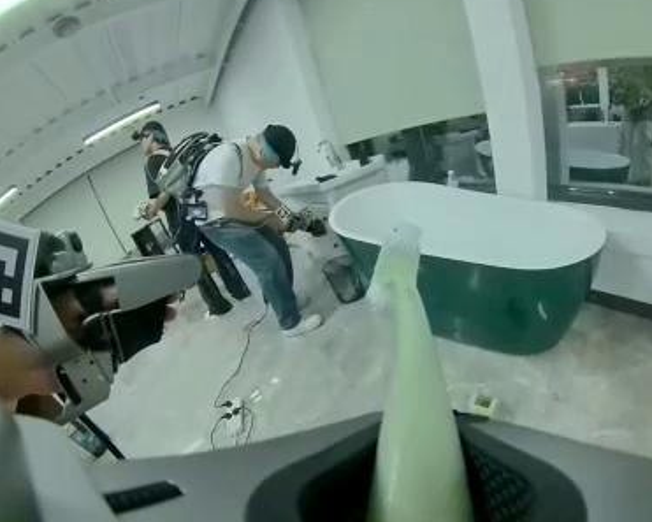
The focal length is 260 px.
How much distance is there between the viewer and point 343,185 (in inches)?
65.53

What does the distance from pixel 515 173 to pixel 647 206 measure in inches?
26.95

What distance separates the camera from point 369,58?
1.58 metres

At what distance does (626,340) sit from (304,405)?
1.53m

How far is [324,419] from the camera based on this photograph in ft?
3.61

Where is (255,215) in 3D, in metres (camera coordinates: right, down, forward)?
(-0.408, -0.261, 1.598)

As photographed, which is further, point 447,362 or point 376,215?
point 376,215

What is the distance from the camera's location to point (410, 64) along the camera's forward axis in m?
1.34

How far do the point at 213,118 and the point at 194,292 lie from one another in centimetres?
368.8

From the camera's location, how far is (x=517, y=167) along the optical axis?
0.97m

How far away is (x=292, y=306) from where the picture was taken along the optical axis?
1.76 meters

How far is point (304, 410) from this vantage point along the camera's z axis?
119.0 cm

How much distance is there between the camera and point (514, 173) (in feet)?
3.27

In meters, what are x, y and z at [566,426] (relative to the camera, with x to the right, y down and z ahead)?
(0.760, 0.569, 0.541)

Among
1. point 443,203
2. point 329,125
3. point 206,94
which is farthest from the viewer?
point 206,94

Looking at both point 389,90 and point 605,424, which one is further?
point 389,90

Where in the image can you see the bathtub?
(471,253)

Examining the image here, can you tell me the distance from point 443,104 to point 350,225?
87.1 centimetres
